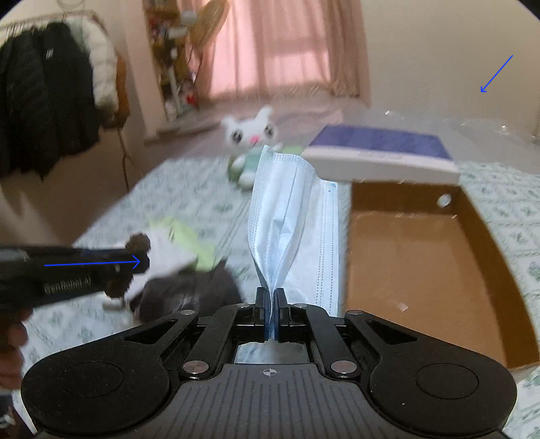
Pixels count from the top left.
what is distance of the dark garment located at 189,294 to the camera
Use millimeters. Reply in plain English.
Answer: As far as I can tell, the dark garment located at 189,294 is 235 millimetres from the camera.
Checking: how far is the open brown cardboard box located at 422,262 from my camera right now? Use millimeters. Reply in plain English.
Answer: The photo places the open brown cardboard box located at 422,262 at a depth of 314 millimetres.
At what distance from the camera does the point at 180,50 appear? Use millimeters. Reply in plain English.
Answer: The distance between the lens and the point at 180,50 is 1376 millimetres.
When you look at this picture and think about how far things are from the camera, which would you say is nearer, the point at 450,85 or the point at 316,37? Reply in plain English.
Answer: Of the point at 316,37 and the point at 450,85, the one nearer the lens is the point at 450,85.
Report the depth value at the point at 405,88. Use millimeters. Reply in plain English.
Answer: The point at 405,88 appears at a camera distance of 1012 millimetres.
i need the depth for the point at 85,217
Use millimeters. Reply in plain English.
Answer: The range from the camera to the point at 85,217 is 1231 millimetres.
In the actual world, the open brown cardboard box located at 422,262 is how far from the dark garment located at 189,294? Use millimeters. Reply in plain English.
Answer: In the real scene, the open brown cardboard box located at 422,262 and the dark garment located at 189,294 are separated by 309 millimetres, point to point.
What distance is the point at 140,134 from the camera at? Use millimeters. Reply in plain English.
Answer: Measured from the camera, the point at 140,134 is 1528 millimetres away.
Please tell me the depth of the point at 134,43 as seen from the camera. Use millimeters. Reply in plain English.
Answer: The estimated depth of the point at 134,43 from the camera is 1175 millimetres.
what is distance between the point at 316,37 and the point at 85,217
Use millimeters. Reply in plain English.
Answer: The distance of the point at 316,37 from the point at 85,217 is about 2070 millimetres.
